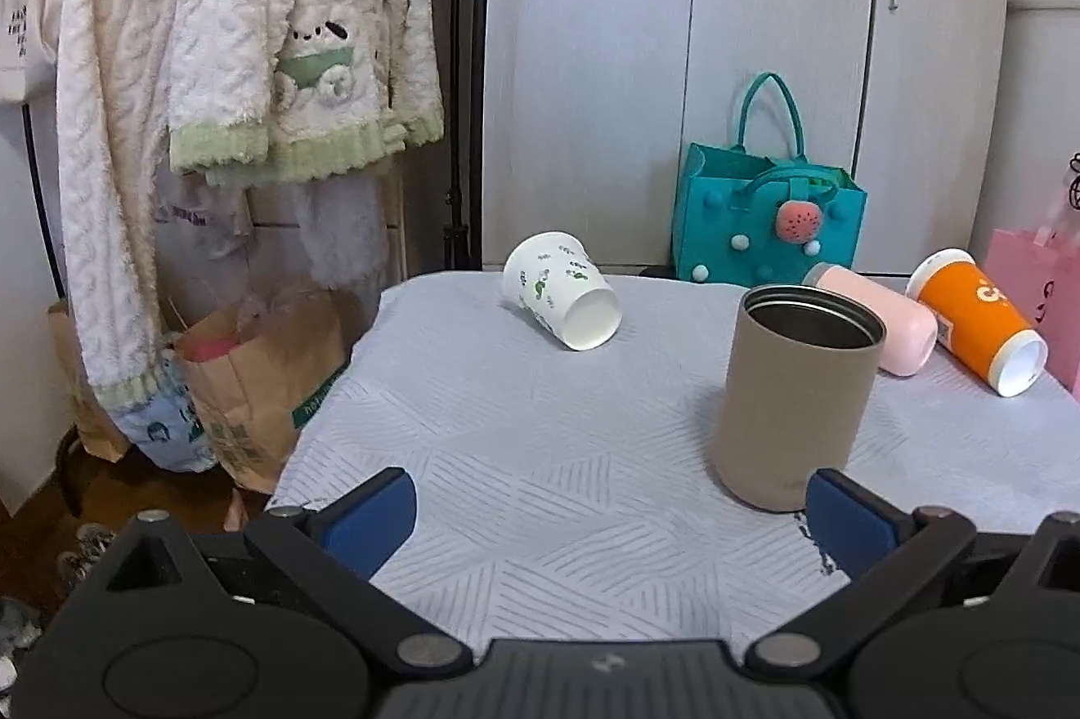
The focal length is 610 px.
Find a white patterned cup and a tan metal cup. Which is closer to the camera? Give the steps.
White patterned cup: at (562, 301), depth ≈ 42.9 cm
Tan metal cup: at (798, 395), depth ≈ 27.2 cm
Comparison: 27.2 < 42.9
Answer: tan metal cup
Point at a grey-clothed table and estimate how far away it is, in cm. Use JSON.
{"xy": [516, 465], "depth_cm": 32.5}
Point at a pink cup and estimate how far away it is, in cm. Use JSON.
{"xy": [909, 337], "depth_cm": 42.7}
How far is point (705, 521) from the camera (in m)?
0.297
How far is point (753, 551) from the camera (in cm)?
27.8
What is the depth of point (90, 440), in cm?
96.1
